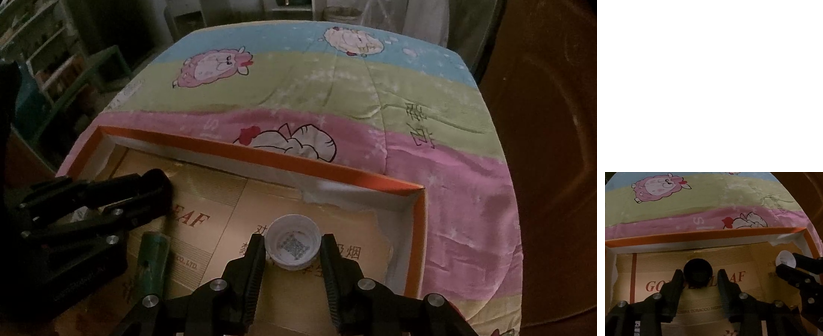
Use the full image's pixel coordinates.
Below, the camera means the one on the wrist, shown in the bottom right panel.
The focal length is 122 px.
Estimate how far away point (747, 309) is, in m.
0.065
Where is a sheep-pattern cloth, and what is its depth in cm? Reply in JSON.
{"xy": [702, 197], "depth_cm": 20.5}
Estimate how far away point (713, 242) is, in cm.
14.1
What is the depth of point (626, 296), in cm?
10.8
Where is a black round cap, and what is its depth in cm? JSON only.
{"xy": [697, 270], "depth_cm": 13.0}
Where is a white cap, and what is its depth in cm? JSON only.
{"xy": [785, 259], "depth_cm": 13.5}
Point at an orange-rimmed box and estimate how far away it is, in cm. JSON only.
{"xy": [682, 239], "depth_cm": 12.8}
